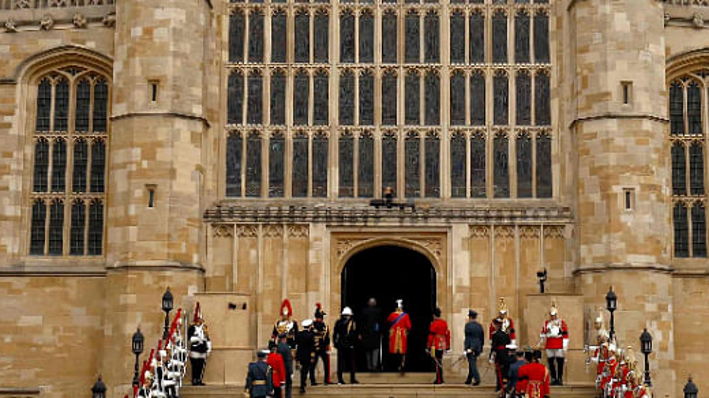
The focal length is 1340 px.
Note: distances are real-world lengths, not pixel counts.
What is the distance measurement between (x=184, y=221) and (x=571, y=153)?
9149mm

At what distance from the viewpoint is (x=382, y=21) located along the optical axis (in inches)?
1278

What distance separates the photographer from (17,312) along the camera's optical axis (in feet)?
104

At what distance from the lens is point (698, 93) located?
3274 cm

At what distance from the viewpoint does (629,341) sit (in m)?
29.7

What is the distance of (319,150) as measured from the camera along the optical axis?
3206 cm

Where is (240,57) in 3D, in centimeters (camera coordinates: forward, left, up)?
(3246, 276, 344)

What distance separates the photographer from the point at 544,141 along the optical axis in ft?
105

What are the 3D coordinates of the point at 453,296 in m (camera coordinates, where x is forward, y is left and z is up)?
(30.89, -2.28, -2.23)

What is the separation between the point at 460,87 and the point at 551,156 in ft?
9.04

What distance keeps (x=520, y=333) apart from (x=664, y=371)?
130 inches

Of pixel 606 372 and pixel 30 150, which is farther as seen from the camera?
pixel 30 150

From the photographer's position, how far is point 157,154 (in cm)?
3037

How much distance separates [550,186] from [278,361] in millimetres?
10235

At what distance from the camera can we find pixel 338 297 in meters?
30.9

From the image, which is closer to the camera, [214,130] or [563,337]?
[563,337]

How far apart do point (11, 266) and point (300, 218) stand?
22.6ft

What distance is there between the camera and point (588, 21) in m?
31.1

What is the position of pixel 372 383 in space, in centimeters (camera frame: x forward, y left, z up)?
(2752, -38, -375)

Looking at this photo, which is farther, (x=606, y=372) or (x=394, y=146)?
(x=394, y=146)

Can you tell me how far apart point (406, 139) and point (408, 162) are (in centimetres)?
57
